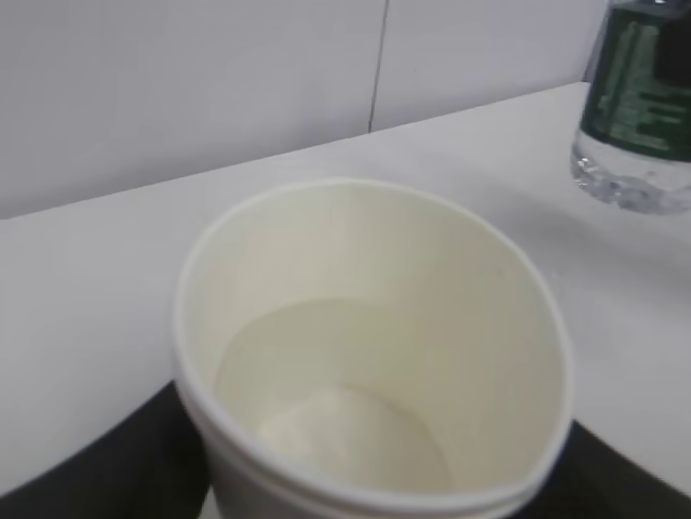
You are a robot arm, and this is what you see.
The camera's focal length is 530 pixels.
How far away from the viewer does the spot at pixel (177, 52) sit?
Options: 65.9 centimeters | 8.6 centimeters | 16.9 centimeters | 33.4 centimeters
33.4 centimeters
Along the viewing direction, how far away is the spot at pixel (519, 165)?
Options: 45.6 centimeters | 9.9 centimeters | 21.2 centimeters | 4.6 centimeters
45.6 centimeters
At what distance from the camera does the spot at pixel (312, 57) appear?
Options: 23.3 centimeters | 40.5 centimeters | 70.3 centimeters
40.5 centimeters
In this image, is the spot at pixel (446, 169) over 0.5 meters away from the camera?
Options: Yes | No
No
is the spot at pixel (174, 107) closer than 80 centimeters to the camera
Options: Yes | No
Yes
